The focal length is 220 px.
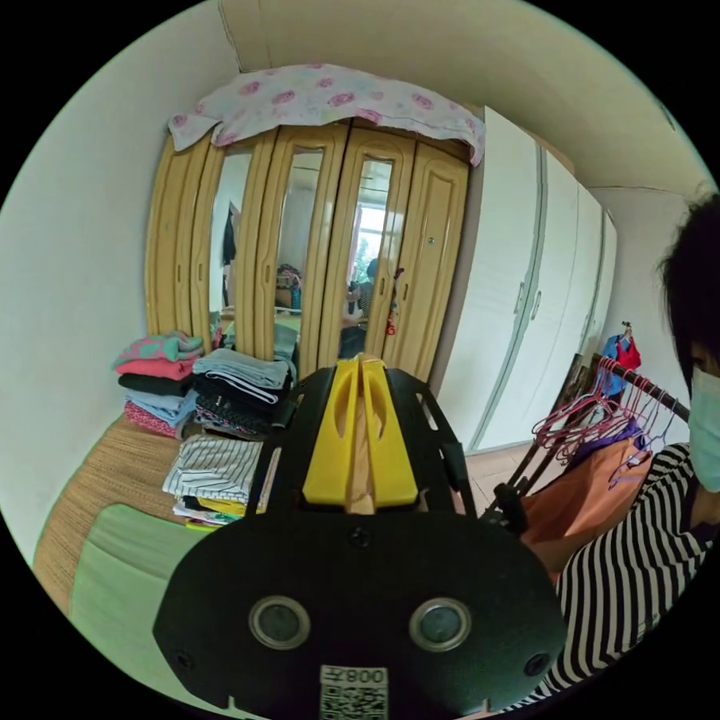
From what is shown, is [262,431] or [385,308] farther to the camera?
[385,308]

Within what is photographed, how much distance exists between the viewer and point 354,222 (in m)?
1.128

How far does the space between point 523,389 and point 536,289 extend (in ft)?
2.884

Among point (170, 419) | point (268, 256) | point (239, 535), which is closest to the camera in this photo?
point (239, 535)

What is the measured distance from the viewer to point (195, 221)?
0.884 m

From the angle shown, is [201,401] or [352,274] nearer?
[201,401]

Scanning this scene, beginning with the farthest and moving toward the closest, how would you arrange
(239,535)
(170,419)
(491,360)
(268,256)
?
(491,360), (268,256), (170,419), (239,535)

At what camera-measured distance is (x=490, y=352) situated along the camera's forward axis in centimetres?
143.4

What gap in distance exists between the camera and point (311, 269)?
1.204m

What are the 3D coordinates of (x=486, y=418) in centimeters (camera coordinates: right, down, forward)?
(109.3, 49.4, 170.8)

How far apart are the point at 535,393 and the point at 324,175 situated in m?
2.442

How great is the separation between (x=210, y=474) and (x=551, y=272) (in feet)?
7.686

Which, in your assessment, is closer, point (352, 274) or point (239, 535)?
point (239, 535)

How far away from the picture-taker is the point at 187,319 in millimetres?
1064

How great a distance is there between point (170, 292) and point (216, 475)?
42.43 inches

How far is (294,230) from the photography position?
3.676 feet

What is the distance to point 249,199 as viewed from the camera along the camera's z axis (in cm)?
92.1

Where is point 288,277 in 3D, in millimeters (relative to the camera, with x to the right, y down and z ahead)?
(-418, -486, 1238)

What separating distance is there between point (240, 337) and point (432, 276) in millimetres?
1183

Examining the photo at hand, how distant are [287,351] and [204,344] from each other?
51.5cm

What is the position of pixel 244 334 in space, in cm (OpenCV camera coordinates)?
(-65.3, -15.0, 116.8)

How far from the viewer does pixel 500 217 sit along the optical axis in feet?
3.561

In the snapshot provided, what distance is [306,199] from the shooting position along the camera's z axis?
1.057m
